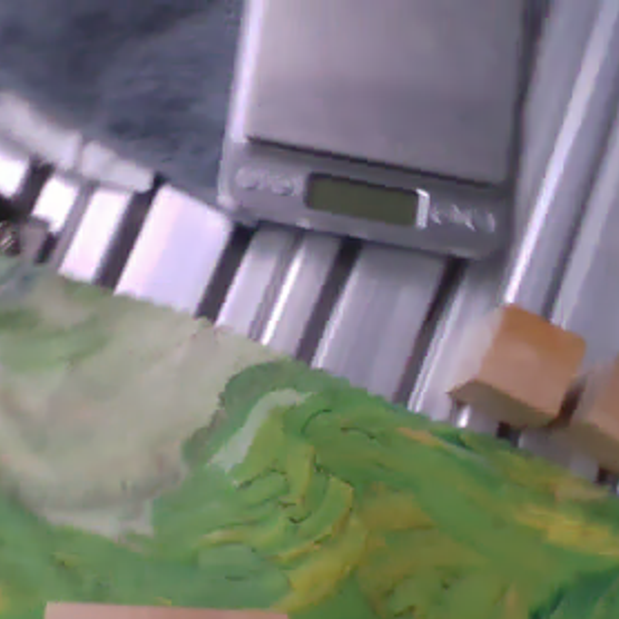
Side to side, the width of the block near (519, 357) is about 3.9 cm.
